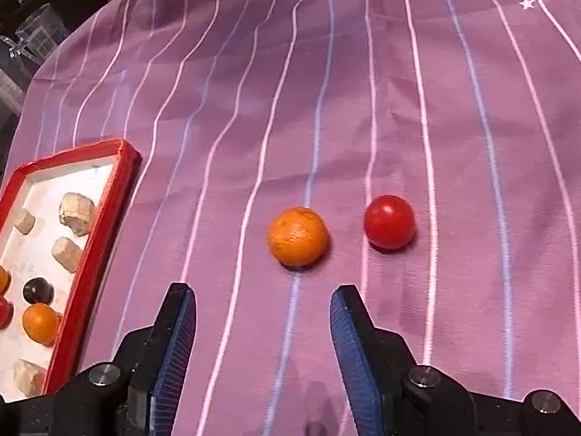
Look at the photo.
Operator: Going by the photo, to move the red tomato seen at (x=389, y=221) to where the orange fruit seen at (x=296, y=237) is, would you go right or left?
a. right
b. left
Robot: b
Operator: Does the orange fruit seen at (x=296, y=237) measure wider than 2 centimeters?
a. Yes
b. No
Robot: a
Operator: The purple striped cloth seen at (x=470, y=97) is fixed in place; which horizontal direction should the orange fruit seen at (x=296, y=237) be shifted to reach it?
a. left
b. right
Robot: b
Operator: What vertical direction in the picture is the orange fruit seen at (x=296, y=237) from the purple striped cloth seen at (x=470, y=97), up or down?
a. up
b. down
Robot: b
